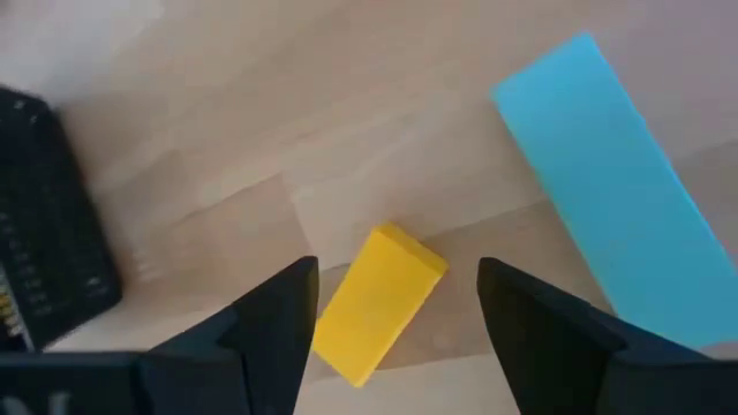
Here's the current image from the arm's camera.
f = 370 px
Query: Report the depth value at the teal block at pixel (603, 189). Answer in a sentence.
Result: From where the picture was taken, the teal block at pixel (603, 189) is about 10.6 cm away.
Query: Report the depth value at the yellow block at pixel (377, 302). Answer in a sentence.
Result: From where the picture was taken, the yellow block at pixel (377, 302) is about 13.5 cm away.
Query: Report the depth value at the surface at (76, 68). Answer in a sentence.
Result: From where the picture was taken, the surface at (76, 68) is about 22.3 cm away.
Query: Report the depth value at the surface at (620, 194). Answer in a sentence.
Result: From where the picture was taken, the surface at (620, 194) is about 10.4 cm away.
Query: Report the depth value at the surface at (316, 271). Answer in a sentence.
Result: From where the picture was taken, the surface at (316, 271) is about 9.5 cm away.
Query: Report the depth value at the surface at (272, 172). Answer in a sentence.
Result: From where the picture was taken, the surface at (272, 172) is about 17.2 cm away.
